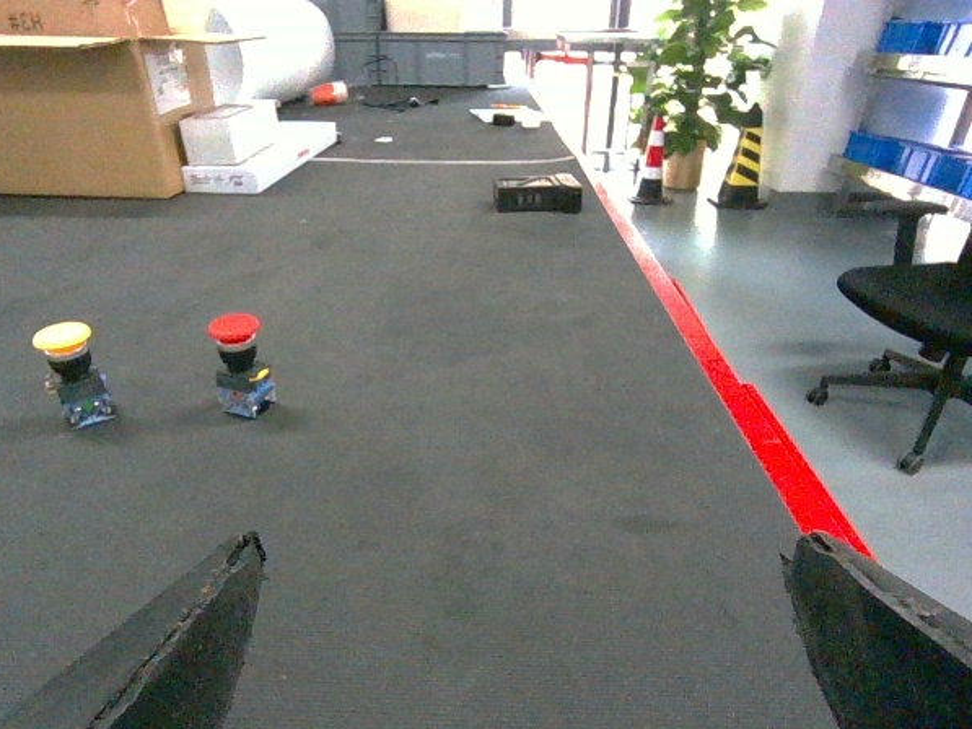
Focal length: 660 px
The horizontal offset in the image from the tool tip to the red strip near column 814, row 511 is 23 centimetres to the right.
